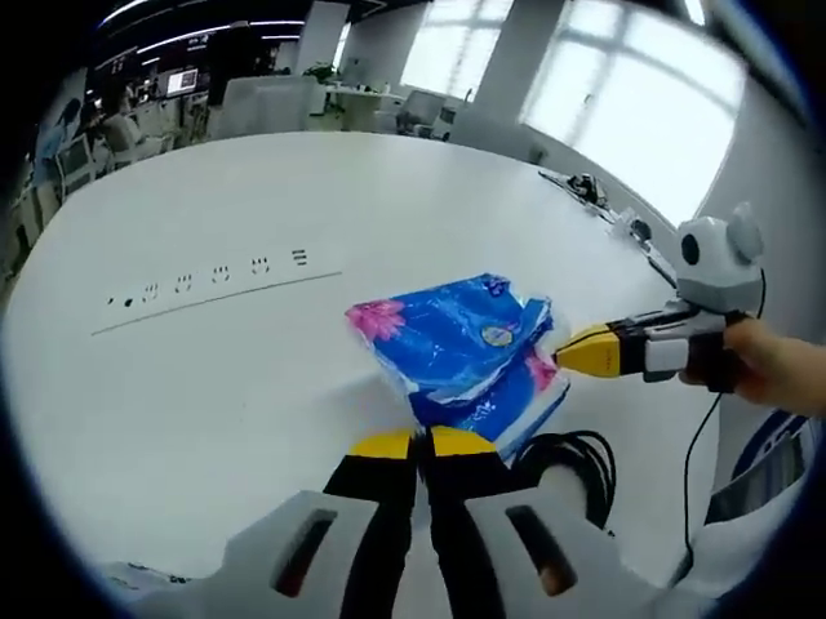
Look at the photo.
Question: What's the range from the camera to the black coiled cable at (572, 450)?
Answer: The camera is 17.4 centimetres from the black coiled cable at (572, 450).

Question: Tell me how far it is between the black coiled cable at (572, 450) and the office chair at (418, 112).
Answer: 292.0 centimetres or so.

